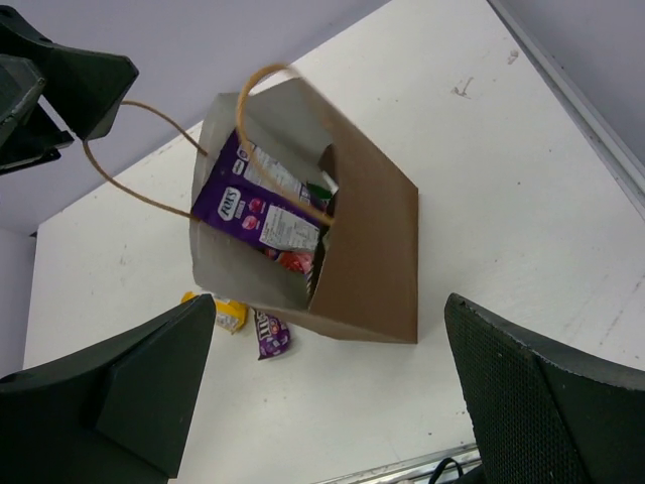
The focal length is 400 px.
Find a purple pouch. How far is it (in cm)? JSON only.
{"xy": [274, 337], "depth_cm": 55.7}
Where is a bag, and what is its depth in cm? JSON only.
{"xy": [364, 299], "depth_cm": 35.5}
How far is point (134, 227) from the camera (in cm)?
81.6
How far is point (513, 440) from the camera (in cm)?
9.4
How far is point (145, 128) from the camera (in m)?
0.835
